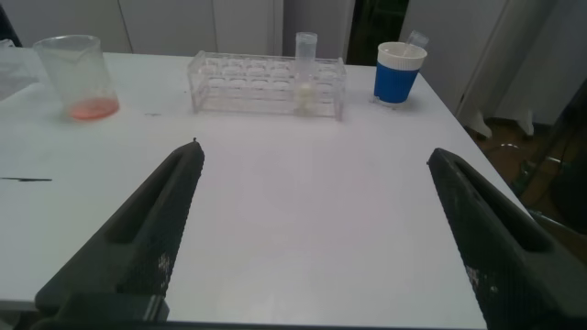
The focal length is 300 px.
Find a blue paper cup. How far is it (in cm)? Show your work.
Pixel: (400, 58)
Endpoints: (397, 104), (403, 43)
Apparent size = sqrt((403 - 397)**2 + (104 - 43)**2) = 61 px
Actual size ~ 10.1 cm
Distance from the camera = focal length * actual size / apparent size = 300 * 10.1 / 61 = 49.7 cm
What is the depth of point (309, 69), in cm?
45.7
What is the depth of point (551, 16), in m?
1.47
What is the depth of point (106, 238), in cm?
7.4
